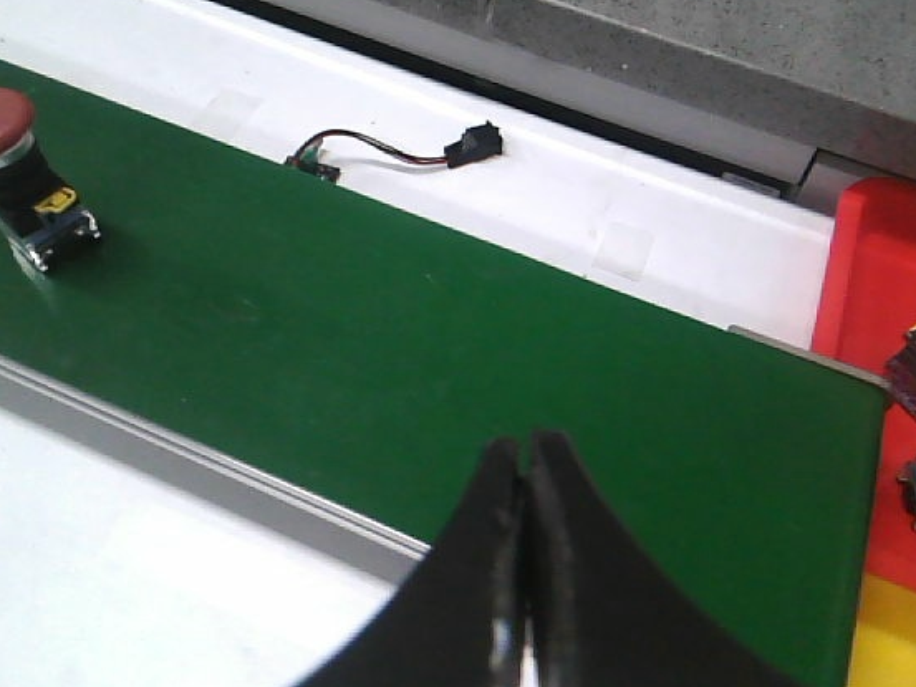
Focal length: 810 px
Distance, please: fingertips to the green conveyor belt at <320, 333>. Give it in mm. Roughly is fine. 266 millimeters.
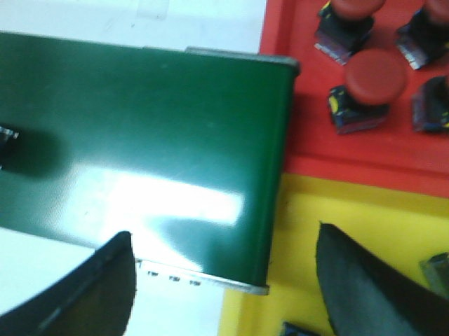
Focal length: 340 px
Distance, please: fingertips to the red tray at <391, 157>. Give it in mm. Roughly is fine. 209 millimeters.
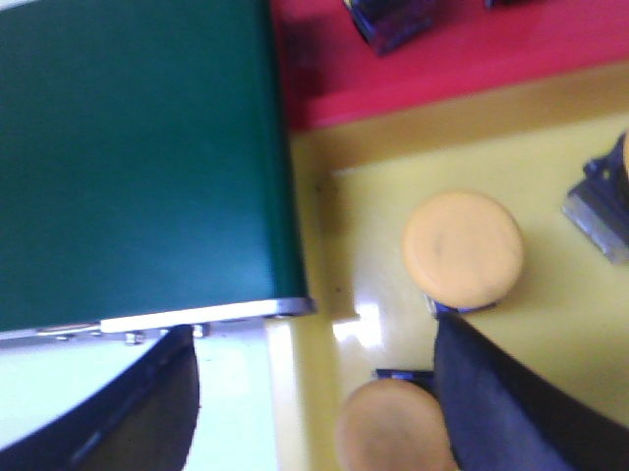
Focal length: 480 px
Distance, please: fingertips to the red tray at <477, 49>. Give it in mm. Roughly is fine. 189 millimeters.
